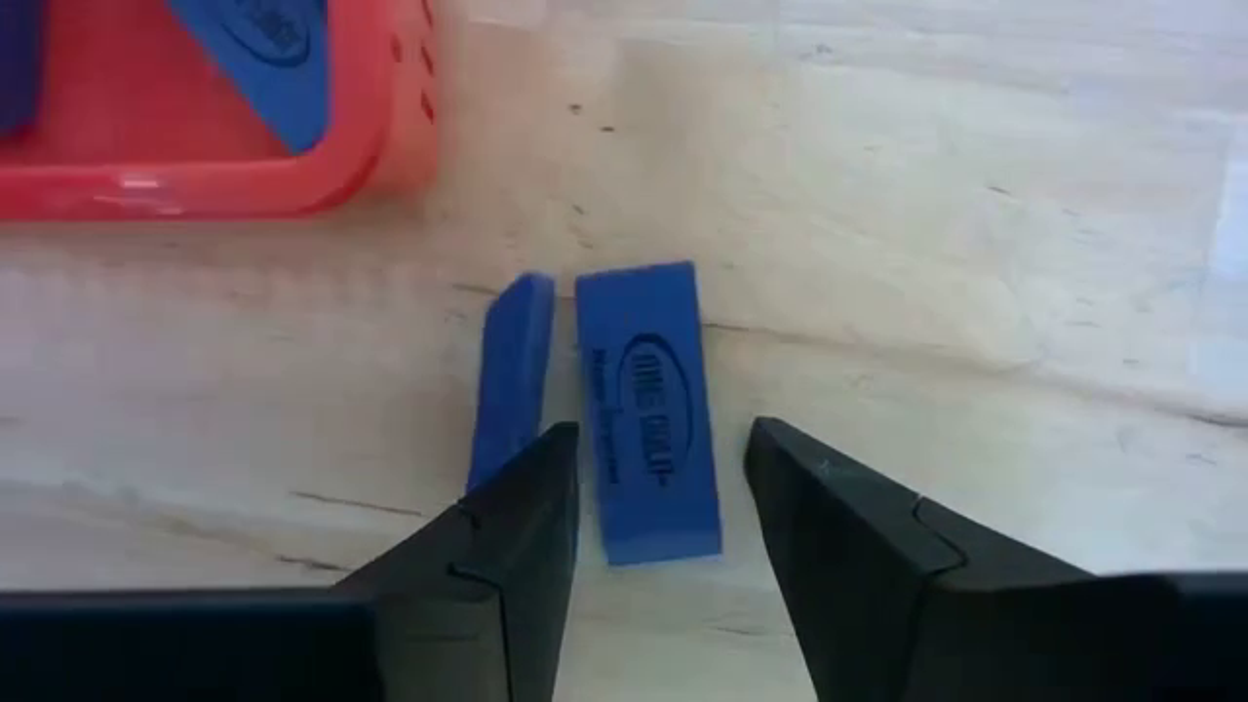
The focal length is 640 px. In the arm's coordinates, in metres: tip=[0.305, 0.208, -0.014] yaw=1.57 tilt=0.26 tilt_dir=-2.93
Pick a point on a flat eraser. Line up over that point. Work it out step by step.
Flat eraser: at (648, 408)
Where the gripper would land: (681, 457)
Offset right in the picture ≈ -0.005 m
Offset up in the picture ≈ 0.009 m
Picture right, in the arm's axes = (cos(yaw), sin(yaw)) = (cos(1.57), sin(1.57)) = (0.001, 1.000)
Picture up, in the arm's axes = (-sin(yaw), cos(yaw)) = (-1.000, 0.001)
Move = offset right * picture right + offset up * picture up = -0.005 * (0.001, 1.000) + 0.009 * (-1.000, 0.001) = (-0.009, -0.005) m
Goal = tip + move = (0.305, 0.208) + (-0.009, -0.005) = (0.296, 0.203) m
Length of the move = sqrt((-0.009)^2 + (-0.005)^2) = 0.010 m
Lined up already (within 0.02 m)? 0.010 < 0.02, so yes
